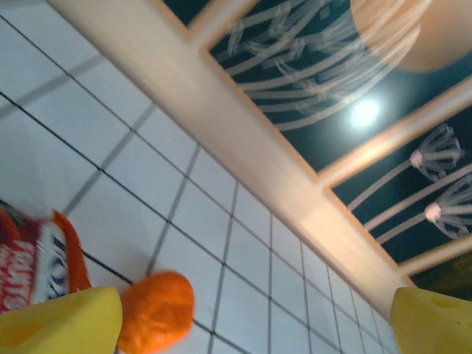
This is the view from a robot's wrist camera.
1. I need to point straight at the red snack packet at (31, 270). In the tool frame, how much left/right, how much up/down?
Left 15 cm / down 7 cm.
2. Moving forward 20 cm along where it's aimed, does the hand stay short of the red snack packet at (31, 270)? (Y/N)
N.
